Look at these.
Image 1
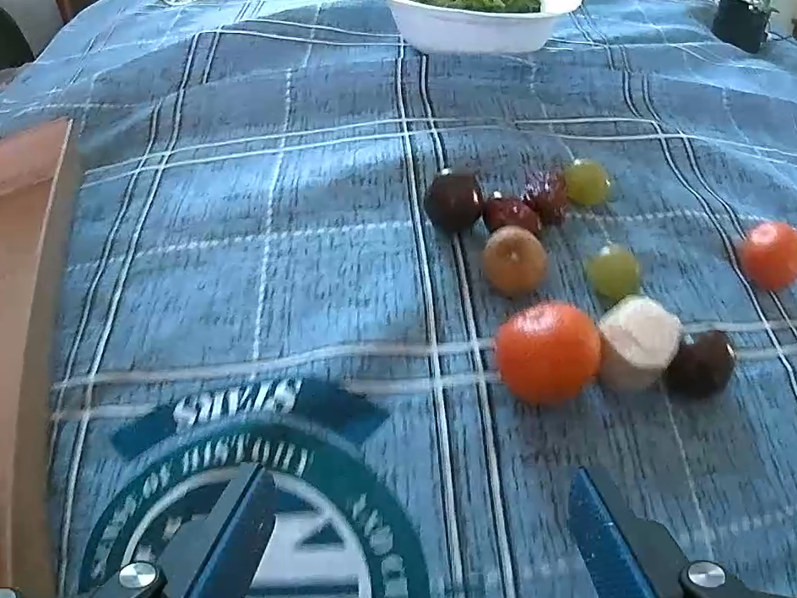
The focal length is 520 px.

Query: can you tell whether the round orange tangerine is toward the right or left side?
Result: Right
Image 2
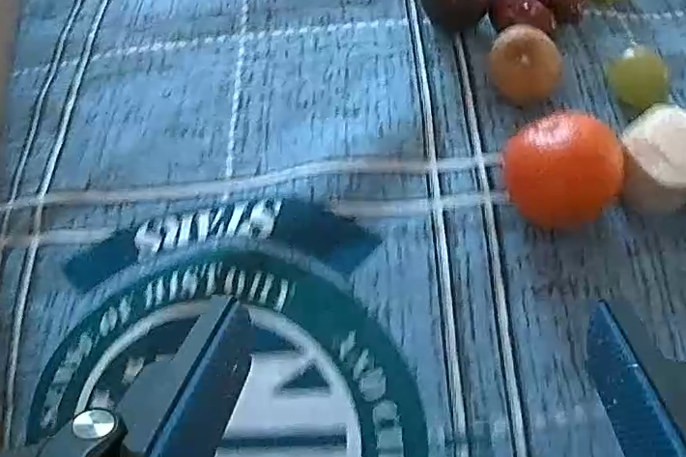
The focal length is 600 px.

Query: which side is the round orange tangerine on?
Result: Right
